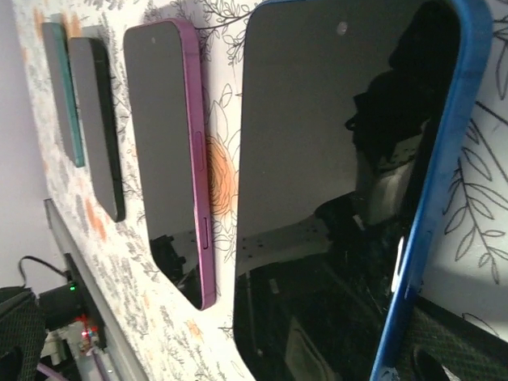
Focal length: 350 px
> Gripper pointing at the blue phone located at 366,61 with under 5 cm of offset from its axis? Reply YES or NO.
NO
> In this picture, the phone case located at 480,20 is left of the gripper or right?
Right
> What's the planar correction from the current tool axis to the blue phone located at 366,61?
32 mm to the right / 64 mm up
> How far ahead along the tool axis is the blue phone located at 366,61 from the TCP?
About 11 mm
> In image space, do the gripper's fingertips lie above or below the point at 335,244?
Below
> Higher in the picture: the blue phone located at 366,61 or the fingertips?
The blue phone located at 366,61
